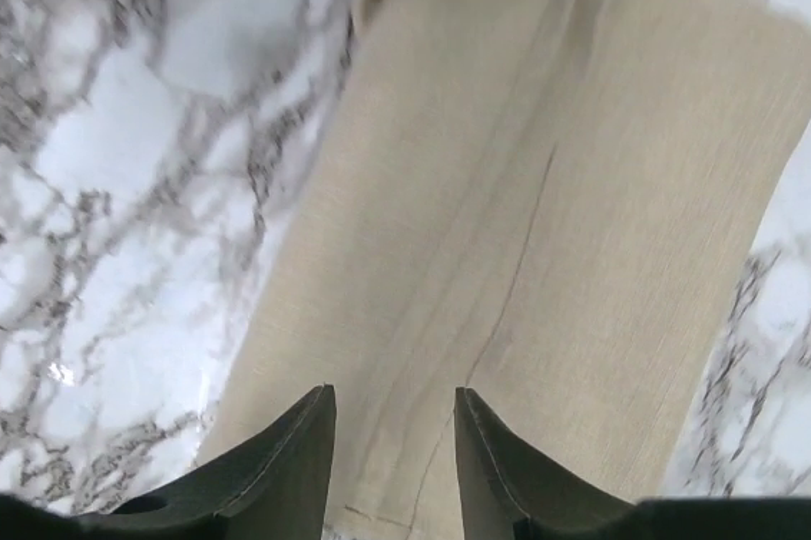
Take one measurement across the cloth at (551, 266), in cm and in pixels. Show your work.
Actual size ~ 17.7 cm
Opposite edges: (310, 181), (719, 326)
Size in pixels = sqrt((719 - 310)**2 + (326 - 181)**2) = 434 px
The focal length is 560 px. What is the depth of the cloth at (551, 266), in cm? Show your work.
Depth = focal length * actual size / size in pixels = 560 * 17.7 / 434 = 22.8 cm
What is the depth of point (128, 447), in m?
0.22
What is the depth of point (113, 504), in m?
0.22
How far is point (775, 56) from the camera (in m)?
0.23
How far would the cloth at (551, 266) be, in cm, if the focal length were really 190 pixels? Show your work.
Depth = focal length * actual size / size in pixels = 190 * 17.7 / 434 = 7.7 cm
